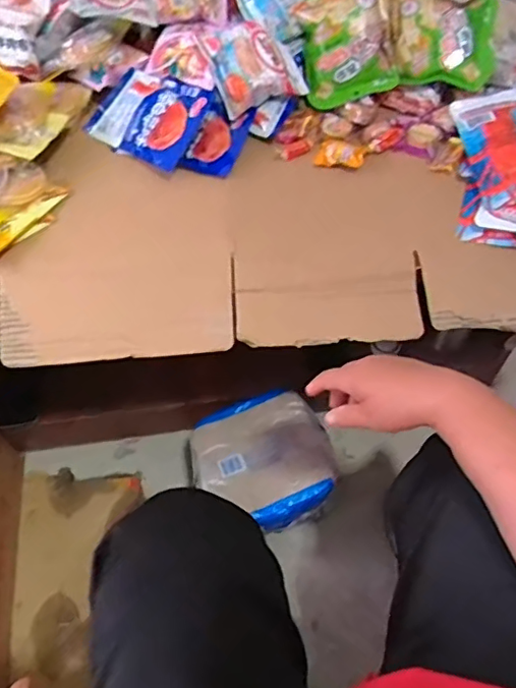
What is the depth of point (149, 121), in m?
0.777
